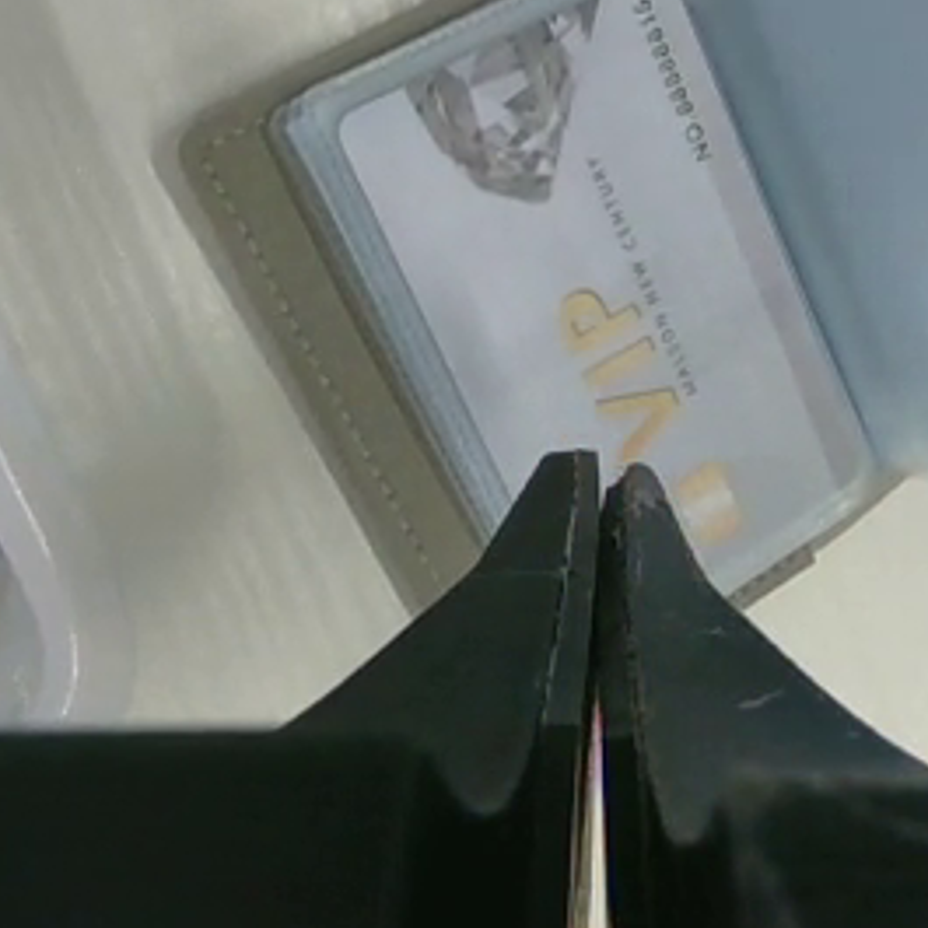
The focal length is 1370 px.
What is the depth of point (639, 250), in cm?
20.0
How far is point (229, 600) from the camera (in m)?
0.186
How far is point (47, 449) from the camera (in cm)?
17.5
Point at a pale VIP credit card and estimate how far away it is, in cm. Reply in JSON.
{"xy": [562, 197], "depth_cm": 19.4}
